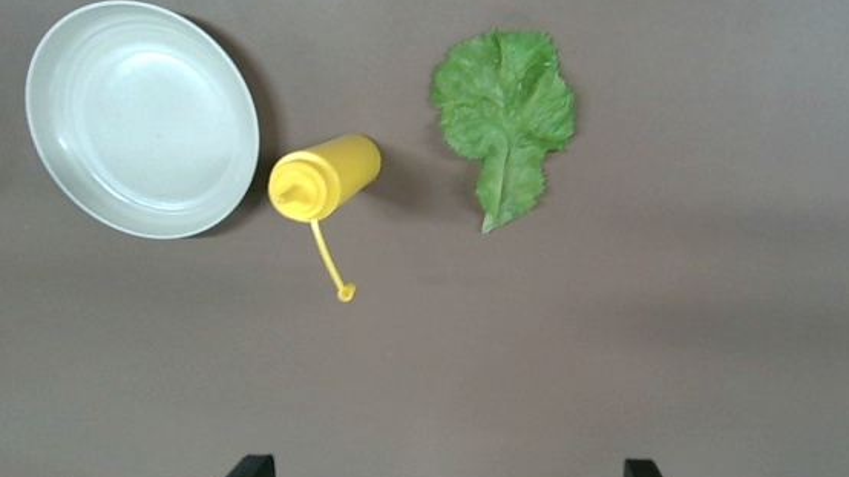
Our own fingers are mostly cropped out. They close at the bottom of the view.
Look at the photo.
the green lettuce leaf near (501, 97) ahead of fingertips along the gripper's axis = 35.6 cm
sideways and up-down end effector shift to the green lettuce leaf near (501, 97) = right: 2.1 cm, up: 15.4 cm
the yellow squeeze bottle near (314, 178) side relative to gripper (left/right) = left
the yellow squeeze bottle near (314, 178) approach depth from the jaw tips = 24.7 cm
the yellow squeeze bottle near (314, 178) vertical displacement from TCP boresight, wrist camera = up: 8.4 cm
